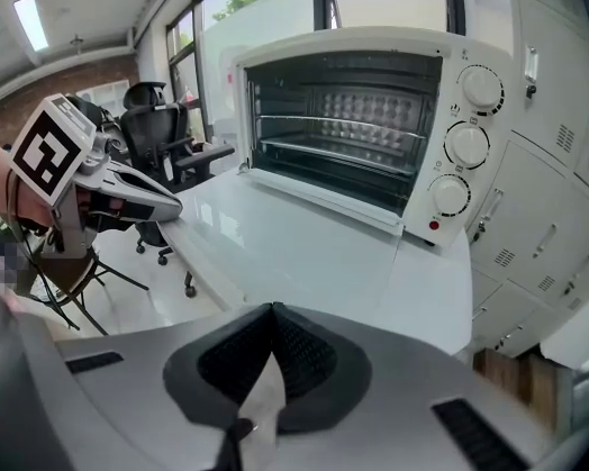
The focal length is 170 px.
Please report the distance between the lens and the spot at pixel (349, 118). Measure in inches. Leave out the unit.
15.2
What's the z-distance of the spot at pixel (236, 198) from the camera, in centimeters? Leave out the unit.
33.8
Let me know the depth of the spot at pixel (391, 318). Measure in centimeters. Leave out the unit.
16.6
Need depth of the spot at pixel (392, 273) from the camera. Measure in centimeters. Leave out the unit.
21.0
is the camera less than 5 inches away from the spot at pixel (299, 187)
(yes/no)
no
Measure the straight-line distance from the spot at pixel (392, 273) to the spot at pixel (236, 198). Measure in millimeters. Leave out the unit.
311
